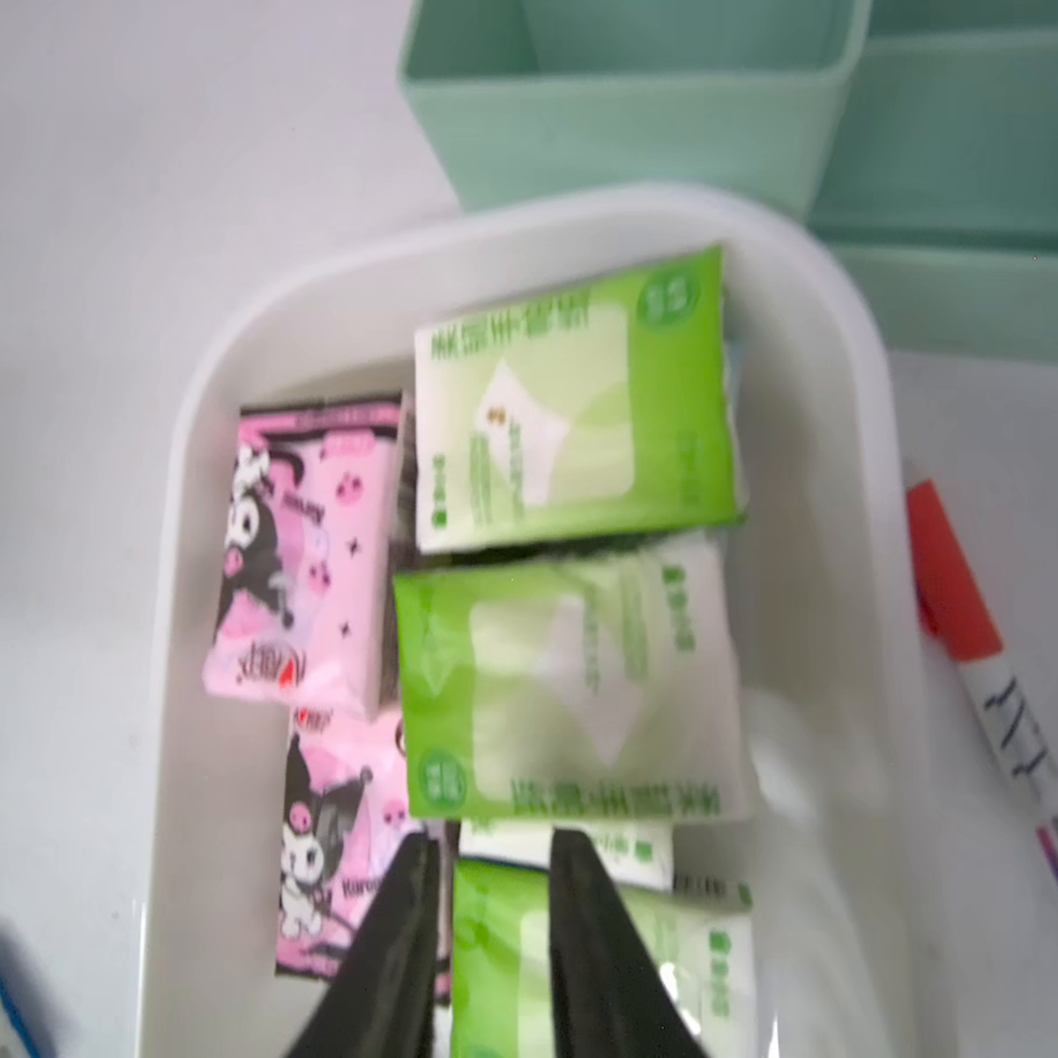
What's the minimum gripper opening that fits around the light green pack near (575, 424)? Reply in plain English.
Answer:
It's about 0.065 m across.
Find the distance between the light green pack near (575, 424) and the camera. Reply in plain English.
Answer:
Depth: 0.124 m.
In three-dimensional space, how far apart are the pink pack near (298, 637) and the light green pack near (575, 424)? Reply in plain English.
Answer:
Approximately 0.078 m.
depth from camera for the pink pack near (298, 637)
Reply in plain English.
Answer:
Close to 0.140 m.
